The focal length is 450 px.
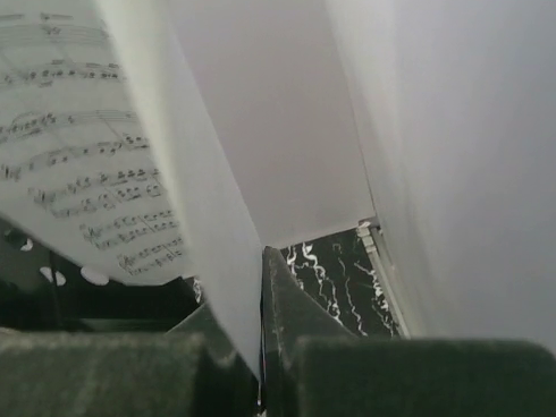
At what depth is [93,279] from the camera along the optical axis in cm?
33.8

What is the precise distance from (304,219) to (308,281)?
5.55 inches

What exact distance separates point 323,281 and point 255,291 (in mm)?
835

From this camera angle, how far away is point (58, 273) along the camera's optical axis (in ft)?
1.13

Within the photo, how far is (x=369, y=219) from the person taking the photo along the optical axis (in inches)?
39.85

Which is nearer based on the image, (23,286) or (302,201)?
(23,286)

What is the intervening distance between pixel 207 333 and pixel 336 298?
0.83 metres

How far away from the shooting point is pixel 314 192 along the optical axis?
94.4 centimetres

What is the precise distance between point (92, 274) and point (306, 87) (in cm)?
55.0

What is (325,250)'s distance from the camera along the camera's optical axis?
0.98 meters

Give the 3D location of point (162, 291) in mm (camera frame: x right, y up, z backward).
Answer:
(-86, -63, -334)

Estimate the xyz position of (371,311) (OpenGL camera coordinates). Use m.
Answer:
(0.175, -0.192, -0.841)

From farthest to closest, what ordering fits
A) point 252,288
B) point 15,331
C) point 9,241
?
point 15,331, point 9,241, point 252,288

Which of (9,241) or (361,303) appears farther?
(361,303)

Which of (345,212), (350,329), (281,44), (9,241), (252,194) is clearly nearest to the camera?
(9,241)

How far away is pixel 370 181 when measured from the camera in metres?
0.90

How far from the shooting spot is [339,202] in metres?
0.97

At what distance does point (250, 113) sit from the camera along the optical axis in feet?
2.64

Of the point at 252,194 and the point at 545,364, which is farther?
the point at 252,194

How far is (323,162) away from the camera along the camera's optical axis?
2.939ft

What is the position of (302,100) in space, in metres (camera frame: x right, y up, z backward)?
(0.044, 0.194, -0.795)

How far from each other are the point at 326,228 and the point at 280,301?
0.93 meters

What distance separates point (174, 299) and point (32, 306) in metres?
0.15
